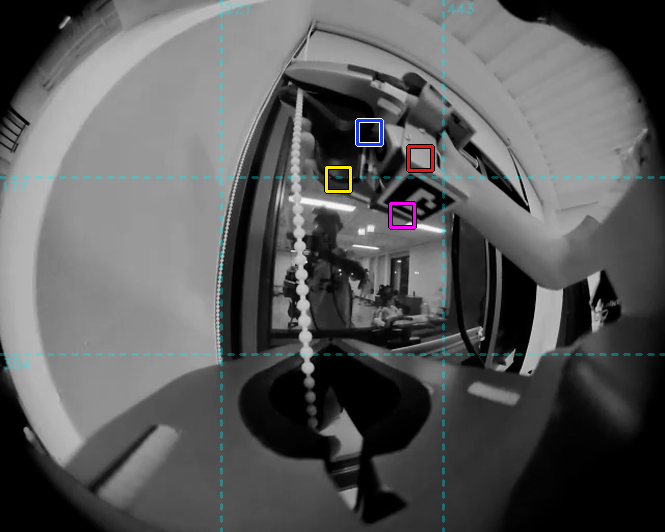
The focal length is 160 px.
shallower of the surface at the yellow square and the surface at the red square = the surface at the red square
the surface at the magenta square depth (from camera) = 136 mm
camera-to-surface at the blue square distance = 117 mm
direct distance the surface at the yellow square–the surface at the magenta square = 68 mm
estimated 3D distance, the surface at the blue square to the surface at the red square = 67 mm
